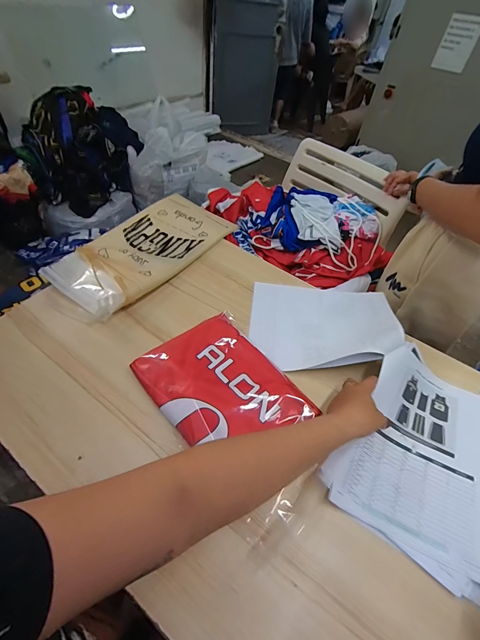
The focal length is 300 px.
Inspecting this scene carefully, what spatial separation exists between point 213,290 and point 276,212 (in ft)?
1.336

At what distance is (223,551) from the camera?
38.6cm

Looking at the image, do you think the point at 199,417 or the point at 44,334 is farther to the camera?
the point at 44,334

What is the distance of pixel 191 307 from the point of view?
0.653 metres

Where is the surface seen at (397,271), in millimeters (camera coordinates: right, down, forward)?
(378, -117, 728)

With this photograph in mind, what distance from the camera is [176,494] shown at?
0.269 metres

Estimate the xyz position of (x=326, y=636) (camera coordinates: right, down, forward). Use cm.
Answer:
(9.9, 36.2, 34.8)

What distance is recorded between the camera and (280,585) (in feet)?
1.219

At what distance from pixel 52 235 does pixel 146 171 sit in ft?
2.031

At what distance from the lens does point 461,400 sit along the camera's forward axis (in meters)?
0.527

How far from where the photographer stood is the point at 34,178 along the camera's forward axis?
1483 millimetres

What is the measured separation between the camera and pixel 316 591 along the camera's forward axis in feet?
1.213

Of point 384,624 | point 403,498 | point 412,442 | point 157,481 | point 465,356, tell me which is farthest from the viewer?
point 465,356

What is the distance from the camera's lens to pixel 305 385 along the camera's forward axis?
0.533 meters

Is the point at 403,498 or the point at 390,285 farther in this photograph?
the point at 390,285

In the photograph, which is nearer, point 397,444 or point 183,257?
point 397,444

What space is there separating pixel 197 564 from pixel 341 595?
0.178m

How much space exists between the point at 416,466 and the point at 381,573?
15.5 centimetres

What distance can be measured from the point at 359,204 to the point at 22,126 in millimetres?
1811

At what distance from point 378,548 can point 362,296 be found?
0.445m

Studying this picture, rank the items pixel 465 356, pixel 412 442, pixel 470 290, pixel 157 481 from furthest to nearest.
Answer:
pixel 465 356 > pixel 470 290 > pixel 412 442 > pixel 157 481

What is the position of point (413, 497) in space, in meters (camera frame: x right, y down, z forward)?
(0.248, 0.254, 0.434)

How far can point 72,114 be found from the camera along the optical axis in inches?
60.88
